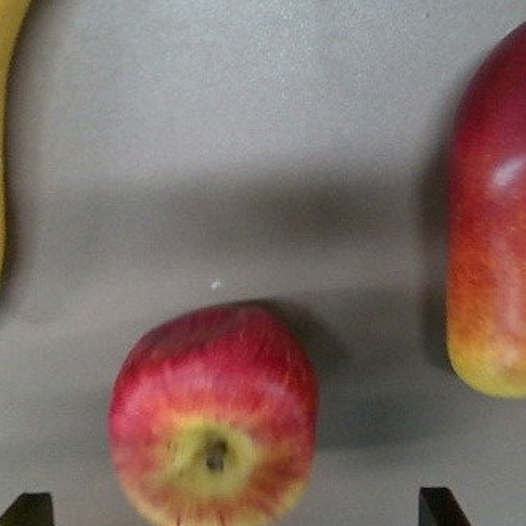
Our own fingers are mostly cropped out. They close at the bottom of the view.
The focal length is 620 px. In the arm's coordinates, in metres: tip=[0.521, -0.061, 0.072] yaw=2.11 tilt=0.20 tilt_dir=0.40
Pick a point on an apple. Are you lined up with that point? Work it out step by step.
Apple: at (212, 415)
Spot straight below the gripper: (245, 467)
Gap right in the image ≈ -0.009 m
Gap up in the image ≈ 0.017 m
Image right, in the arm's axes = (cos(yaw), sin(yaw)) = (cos(2.11), sin(2.11)) = (-0.513, 0.858)
Image up, in the arm's axes = (-sin(yaw), cos(yaw)) = (-0.858, -0.513)
Move = gap right · image right + gap up · image up = -0.009 · (-0.513, 0.858) + 0.017 · (-0.858, -0.513) = (-0.010, -0.016) m
New position = tip + move = (0.521, -0.061) + (-0.010, -0.016) = (0.511, -0.077) m
Length of the move = √((-0.010)² + (-0.016)²) = 0.019 m
Lined up (within 0.02 m)? 0.019 < 0.02, so yes
